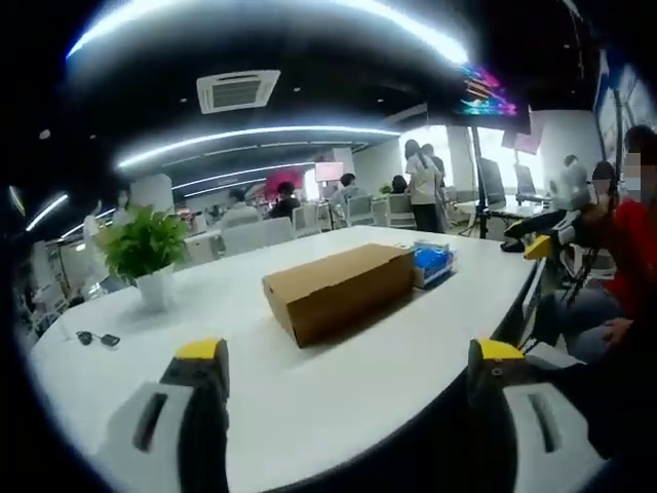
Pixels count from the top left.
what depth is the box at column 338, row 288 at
369 millimetres
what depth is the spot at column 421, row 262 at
497 millimetres
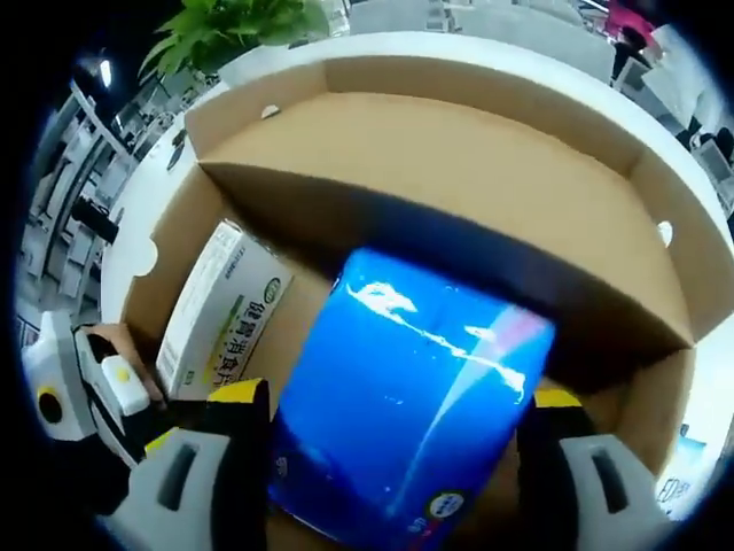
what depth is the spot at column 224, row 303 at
119 millimetres
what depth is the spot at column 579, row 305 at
68 millimetres
